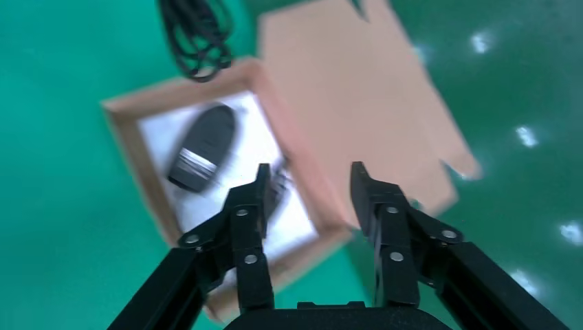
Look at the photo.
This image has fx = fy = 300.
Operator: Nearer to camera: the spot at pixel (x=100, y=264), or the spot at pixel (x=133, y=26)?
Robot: spot at pixel (x=100, y=264)
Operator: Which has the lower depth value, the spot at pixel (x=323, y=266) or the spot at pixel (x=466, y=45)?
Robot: spot at pixel (x=323, y=266)
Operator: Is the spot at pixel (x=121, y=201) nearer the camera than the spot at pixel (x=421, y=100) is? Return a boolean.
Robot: true
